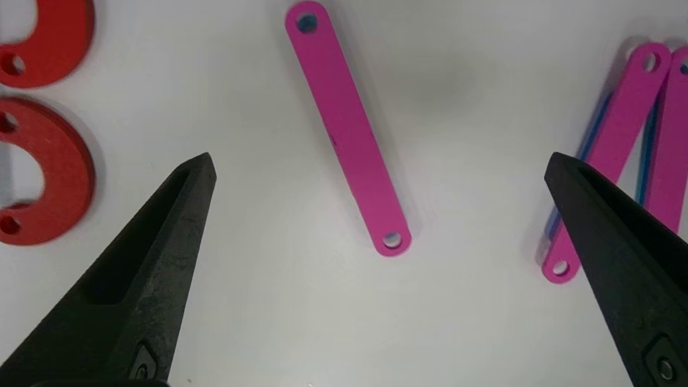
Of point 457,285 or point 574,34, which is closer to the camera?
point 574,34

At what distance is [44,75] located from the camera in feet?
0.617

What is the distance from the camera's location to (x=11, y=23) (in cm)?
18.7

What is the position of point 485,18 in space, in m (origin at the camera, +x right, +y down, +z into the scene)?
(0.067, -0.083, 0.200)

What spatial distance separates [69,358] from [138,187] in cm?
16.2

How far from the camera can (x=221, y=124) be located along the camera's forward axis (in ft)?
0.679

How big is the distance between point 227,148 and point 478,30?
13.4 cm

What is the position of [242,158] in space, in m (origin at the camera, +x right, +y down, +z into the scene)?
(-0.050, -0.018, 0.213)

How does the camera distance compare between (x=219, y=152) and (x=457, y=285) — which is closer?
(x=219, y=152)

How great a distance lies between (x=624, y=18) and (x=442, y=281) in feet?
0.533

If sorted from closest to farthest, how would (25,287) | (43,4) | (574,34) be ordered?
(43,4) → (574,34) → (25,287)

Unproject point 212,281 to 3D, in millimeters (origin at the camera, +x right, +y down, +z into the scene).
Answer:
(-71, 47, 232)

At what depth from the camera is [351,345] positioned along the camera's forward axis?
0.820 ft

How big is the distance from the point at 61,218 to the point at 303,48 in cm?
14.2

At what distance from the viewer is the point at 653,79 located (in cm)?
20.3

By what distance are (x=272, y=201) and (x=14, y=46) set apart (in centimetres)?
13.0

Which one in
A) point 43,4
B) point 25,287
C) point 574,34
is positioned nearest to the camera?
point 43,4

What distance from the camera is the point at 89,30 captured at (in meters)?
0.187

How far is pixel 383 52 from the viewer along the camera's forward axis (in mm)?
202

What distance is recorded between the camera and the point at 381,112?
21.0cm

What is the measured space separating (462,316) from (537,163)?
9.7 centimetres

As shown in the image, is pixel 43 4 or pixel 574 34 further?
pixel 574 34

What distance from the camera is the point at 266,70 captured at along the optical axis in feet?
0.659
